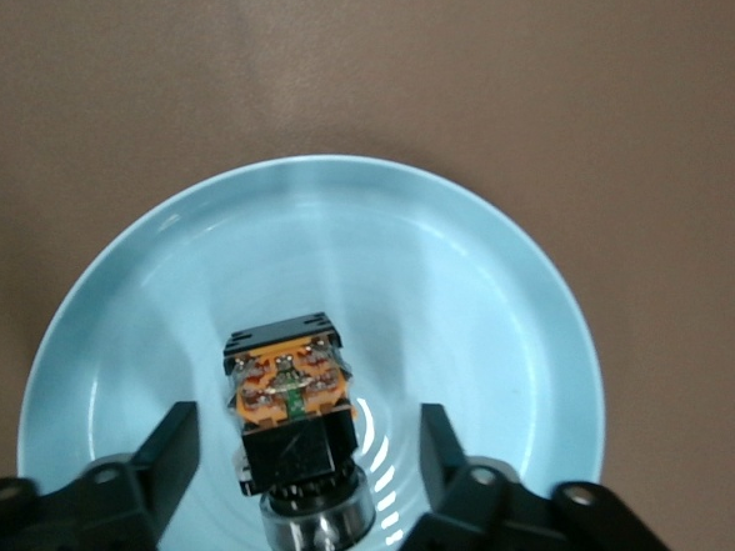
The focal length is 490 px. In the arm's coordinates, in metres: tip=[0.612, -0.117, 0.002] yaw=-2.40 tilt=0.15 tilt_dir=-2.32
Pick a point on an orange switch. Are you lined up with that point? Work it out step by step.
Orange switch: pixel (290, 407)
Where the gripper would land: (308, 439)
Gap right in the image ≈ -0.006 m
Gap up in the image ≈ 0.020 m
Image right, in the arm's axes = (cos(yaw), sin(yaw)) = (cos(-2.40), sin(-2.40)) = (-0.737, -0.675)
Image up, in the arm's axes = (-sin(yaw), cos(yaw)) = (0.675, -0.737)
Move = gap right × image right + gap up × image up = -0.006 × (-0.737, -0.675) + 0.020 × (0.675, -0.737) = (0.018, -0.011) m
New position = tip + move = (0.612, -0.117) + (0.018, -0.011) = (0.630, -0.128) m
Distance to move = √(0.018² + (-0.011)²) = 0.021 m
Lined up (within 0.02 m)? 0.021 ≥ 0.02, so no
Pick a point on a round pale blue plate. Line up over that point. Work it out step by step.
Round pale blue plate: pixel (460, 289)
Where the gripper would land: (308, 439)
Gap right in the image ≈ 0.056 m
Gap up in the image ≈ 0.049 m
Image right, in the arm's axes = (cos(yaw), sin(yaw)) = (cos(-2.40), sin(-2.40)) = (-0.737, -0.675)
Image up, in the arm's axes = (-sin(yaw), cos(yaw)) = (0.675, -0.737)
Move = gap right × image right + gap up × image up = 0.056 × (-0.737, -0.675) + 0.049 × (0.675, -0.737) = (-0.008, -0.074) m
New position = tip + move = (0.612, -0.117) + (-0.008, -0.074) = (0.604, -0.191) m
Distance to move = √((-0.008)² + (-0.074)²) = 0.074 m
Lined up before the move (within 0.02 m)? 0.074 ≥ 0.02, so no
